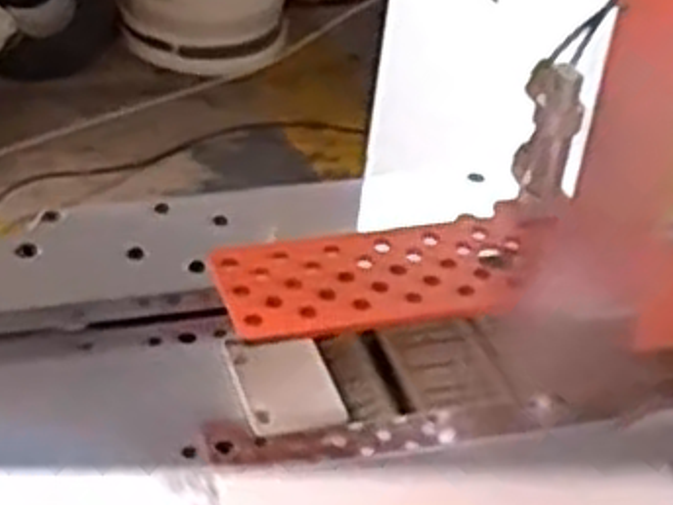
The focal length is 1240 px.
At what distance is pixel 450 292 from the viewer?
69.8cm

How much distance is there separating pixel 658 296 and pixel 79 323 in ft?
1.103

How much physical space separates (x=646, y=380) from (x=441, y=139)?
0.564 m

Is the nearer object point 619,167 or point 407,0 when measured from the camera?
point 619,167

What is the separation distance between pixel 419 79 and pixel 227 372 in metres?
0.651

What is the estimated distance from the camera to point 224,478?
555 mm

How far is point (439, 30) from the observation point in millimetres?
1294

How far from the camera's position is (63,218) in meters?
0.794

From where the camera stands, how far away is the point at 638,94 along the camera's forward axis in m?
0.709

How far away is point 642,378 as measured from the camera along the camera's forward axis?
0.764 m

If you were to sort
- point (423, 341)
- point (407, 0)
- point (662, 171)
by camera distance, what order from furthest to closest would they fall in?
point (407, 0) → point (423, 341) → point (662, 171)

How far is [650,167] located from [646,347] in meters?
0.110

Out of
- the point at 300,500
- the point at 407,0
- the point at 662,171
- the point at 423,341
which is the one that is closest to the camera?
the point at 300,500

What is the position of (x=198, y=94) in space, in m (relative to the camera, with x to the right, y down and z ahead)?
(-0.316, -0.361, 2.830)

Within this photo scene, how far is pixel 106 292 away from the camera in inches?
30.02

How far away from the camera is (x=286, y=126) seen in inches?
108.20

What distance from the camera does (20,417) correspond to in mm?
732

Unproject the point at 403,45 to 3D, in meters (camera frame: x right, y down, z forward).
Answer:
(0.073, -0.225, 1.367)

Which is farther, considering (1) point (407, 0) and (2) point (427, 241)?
(1) point (407, 0)

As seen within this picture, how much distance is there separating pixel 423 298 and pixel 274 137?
2022mm

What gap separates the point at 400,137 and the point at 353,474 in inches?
31.80

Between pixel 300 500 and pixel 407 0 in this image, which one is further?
pixel 407 0

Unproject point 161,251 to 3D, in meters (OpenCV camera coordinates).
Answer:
(-0.110, 0.000, 0.781)
